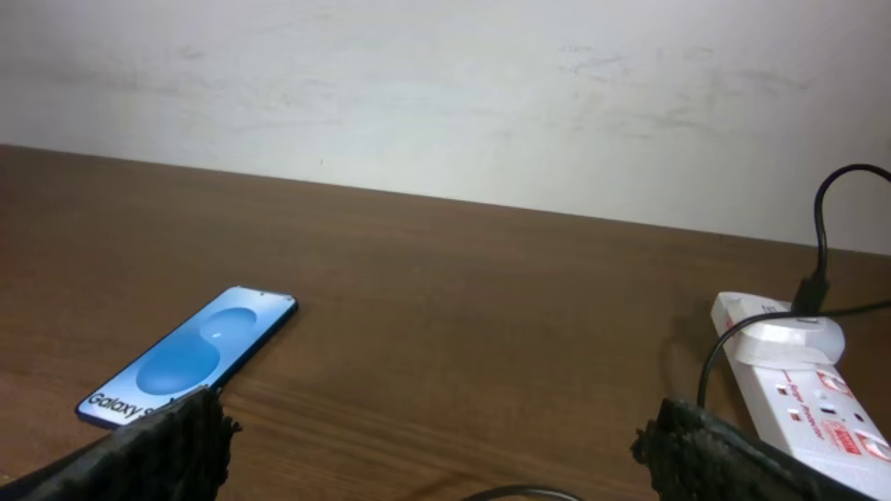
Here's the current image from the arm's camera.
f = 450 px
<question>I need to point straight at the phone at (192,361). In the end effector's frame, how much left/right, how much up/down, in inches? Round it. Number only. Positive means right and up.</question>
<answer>[-7, -6]</answer>
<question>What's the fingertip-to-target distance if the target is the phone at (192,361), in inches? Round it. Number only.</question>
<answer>12</answer>
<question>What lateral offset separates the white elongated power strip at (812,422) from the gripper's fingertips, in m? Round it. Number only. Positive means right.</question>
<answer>+0.23</answer>
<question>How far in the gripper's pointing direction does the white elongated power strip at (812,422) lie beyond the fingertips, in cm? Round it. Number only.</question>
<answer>14</answer>
